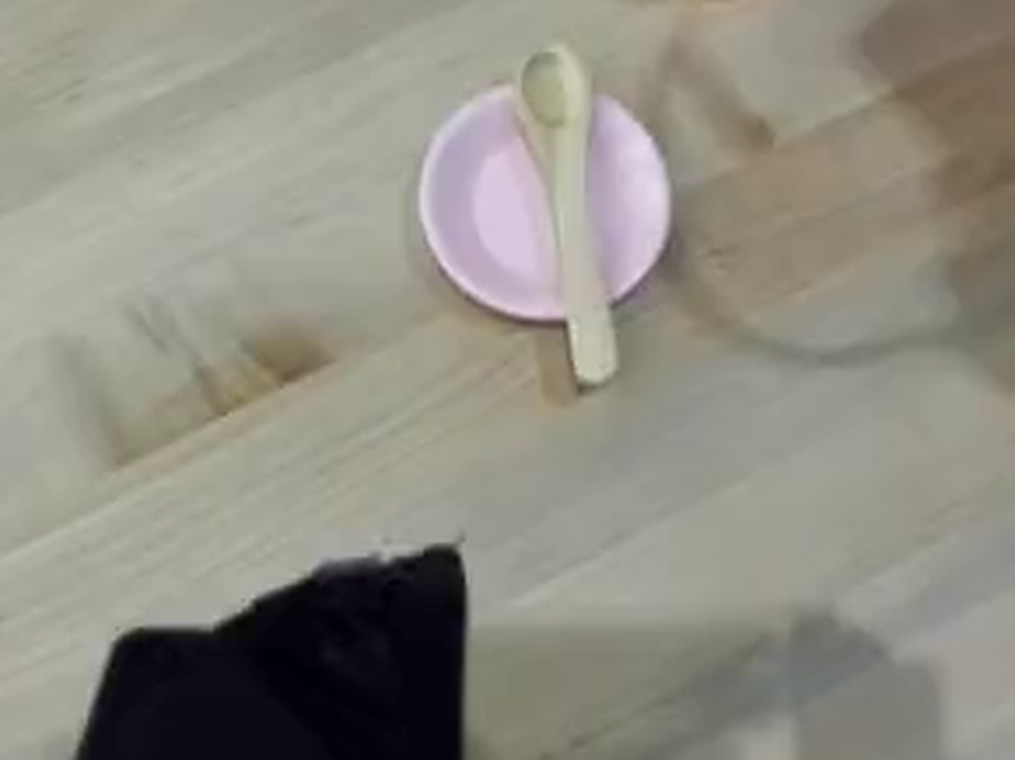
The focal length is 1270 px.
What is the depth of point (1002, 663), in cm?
39.2
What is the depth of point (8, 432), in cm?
39.4
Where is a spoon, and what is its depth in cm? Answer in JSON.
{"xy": [565, 155], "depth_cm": 39.7}
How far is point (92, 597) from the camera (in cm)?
38.6
